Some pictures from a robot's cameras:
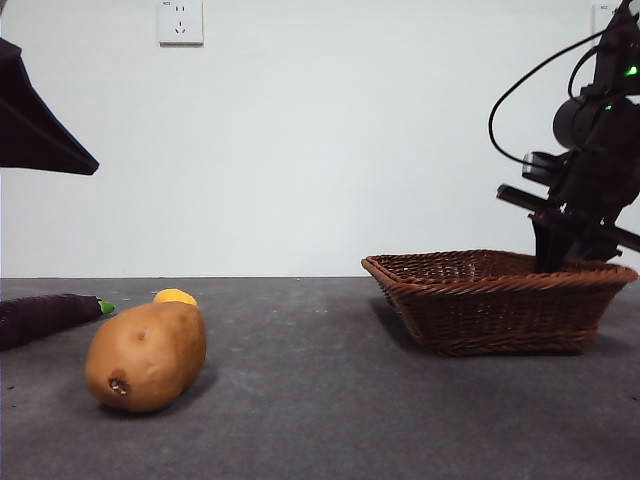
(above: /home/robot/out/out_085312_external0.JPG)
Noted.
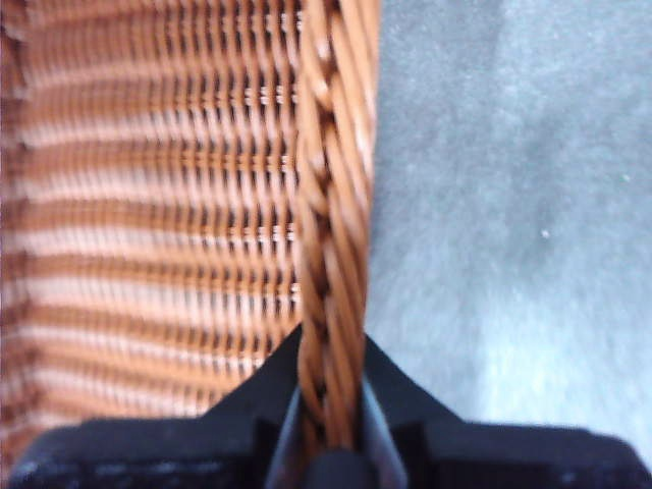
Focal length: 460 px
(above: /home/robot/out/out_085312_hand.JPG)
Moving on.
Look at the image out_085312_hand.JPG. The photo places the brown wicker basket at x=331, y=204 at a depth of 3 inches.
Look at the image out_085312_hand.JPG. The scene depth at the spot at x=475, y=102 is 6 inches.
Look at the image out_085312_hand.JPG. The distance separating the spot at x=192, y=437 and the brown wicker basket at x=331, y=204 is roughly 2 inches.
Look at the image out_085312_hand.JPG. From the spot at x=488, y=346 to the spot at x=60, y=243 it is 6 inches.
